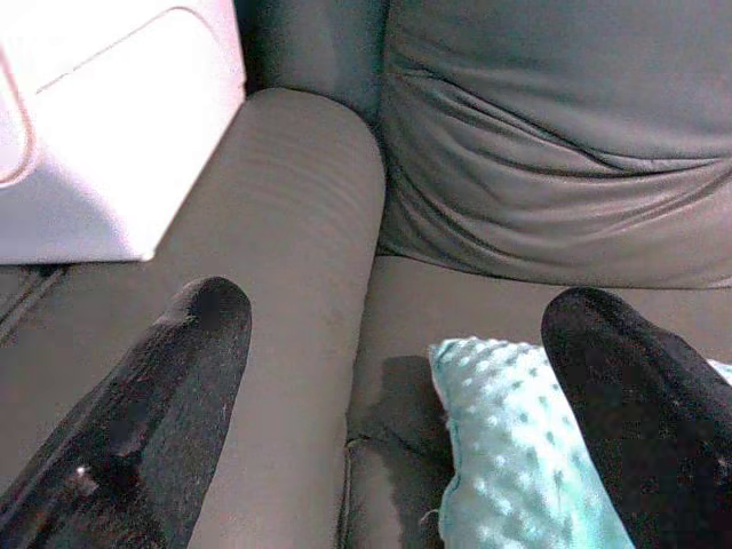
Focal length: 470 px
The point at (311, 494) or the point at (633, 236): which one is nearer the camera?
the point at (311, 494)
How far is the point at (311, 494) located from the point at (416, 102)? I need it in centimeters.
42.4 centimeters
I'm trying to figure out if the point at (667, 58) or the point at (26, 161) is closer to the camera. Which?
the point at (26, 161)
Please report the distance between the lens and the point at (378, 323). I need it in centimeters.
50.5 centimeters
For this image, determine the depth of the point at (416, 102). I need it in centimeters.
53.1 centimeters
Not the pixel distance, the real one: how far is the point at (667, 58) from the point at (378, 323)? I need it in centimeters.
39.8 centimeters
